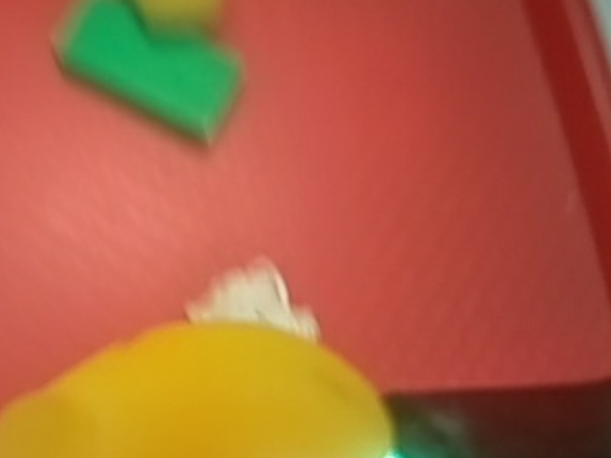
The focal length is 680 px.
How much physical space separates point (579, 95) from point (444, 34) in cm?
5.3

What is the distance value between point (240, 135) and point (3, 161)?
8.3 cm

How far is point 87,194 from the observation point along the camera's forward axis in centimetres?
22.6

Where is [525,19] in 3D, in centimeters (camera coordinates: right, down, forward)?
(8.2, -7.8, 27.1)

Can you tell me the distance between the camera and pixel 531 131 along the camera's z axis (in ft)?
0.871

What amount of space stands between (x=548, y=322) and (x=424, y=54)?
0.106 m

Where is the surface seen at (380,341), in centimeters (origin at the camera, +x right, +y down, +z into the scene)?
(2.6, 3.9, 24.3)

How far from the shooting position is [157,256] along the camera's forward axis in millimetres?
229

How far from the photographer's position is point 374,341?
243mm

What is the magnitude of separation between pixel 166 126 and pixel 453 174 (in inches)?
4.08

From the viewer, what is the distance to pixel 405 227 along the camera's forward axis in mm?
250

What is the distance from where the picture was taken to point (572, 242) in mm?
264

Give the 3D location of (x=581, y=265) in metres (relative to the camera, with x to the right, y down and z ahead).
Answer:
(0.099, 0.013, 0.264)

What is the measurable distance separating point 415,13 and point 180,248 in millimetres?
122

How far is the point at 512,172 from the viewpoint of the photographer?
0.262 metres

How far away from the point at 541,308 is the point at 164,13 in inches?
6.54

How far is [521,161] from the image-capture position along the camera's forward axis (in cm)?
26.3

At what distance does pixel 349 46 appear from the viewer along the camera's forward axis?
10.00 inches
